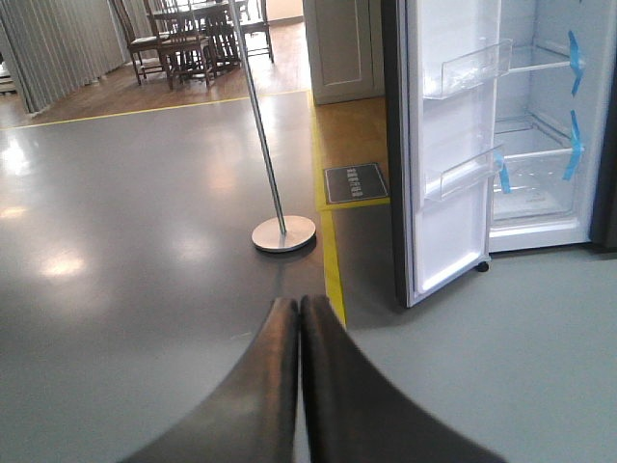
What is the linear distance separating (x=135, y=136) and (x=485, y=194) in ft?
9.922

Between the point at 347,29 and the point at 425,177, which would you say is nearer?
the point at 425,177

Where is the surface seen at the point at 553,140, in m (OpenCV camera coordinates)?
(0.901, -0.250, 1.690)

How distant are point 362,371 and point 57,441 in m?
1.437

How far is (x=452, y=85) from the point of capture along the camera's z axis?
1.148 meters

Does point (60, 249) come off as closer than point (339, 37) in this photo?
Yes

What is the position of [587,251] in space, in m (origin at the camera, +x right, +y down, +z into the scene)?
(0.969, 0.131, 1.607)

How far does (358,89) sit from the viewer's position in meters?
3.893

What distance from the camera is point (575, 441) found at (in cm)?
103.1

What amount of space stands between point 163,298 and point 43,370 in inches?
16.87

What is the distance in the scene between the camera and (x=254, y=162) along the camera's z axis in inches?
114.12

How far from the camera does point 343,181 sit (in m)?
2.447

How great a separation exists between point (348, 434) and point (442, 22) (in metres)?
1.218

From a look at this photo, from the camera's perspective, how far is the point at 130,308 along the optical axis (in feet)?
5.669

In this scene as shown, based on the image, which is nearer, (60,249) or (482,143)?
(482,143)

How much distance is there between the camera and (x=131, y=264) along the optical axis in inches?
79.03

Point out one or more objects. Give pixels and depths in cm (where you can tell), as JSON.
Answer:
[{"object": "door", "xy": [453, 145], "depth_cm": 128.3}, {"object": "table", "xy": [198, 11]}]

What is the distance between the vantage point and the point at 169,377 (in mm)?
1389
